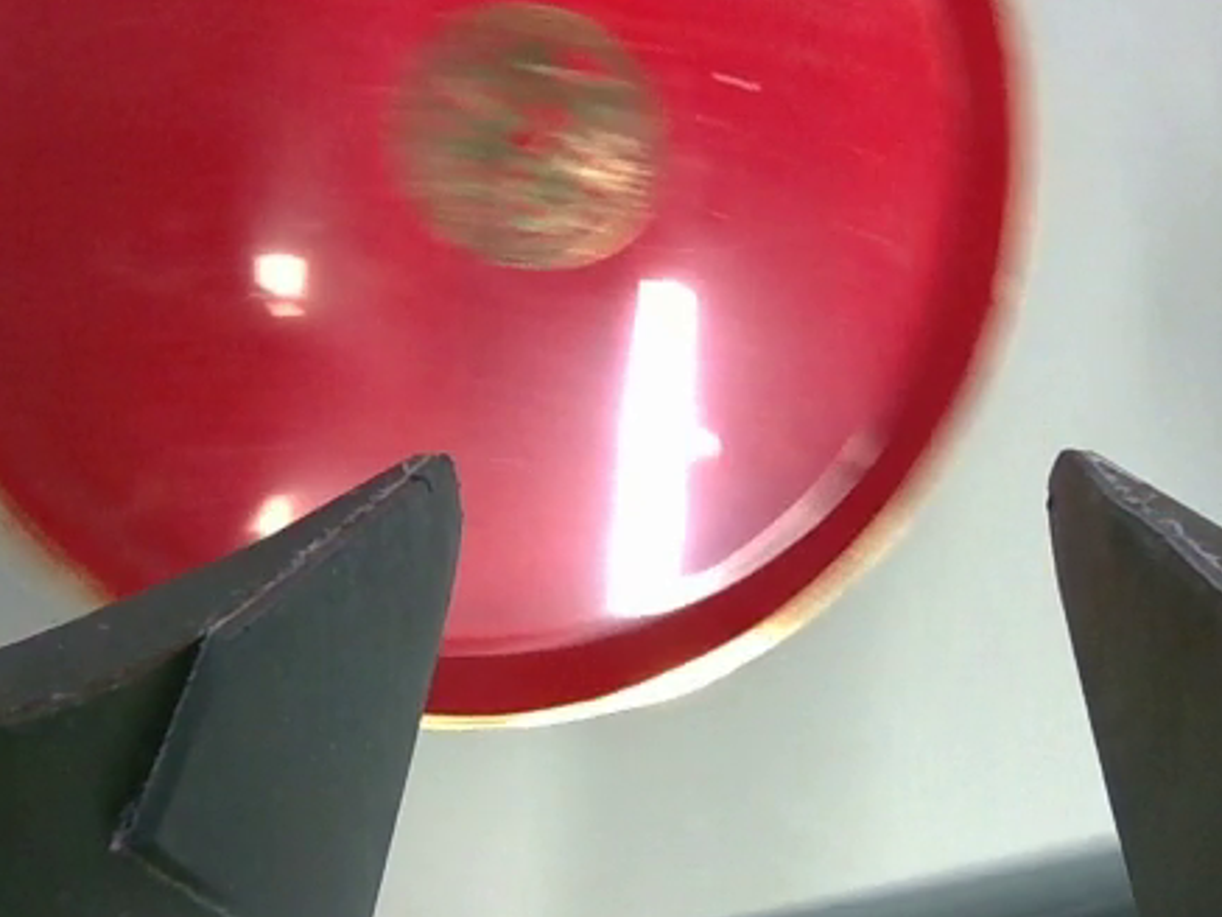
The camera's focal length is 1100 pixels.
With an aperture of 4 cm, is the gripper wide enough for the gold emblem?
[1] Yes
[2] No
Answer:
[2]
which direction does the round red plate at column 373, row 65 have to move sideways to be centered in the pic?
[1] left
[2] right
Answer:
[2]
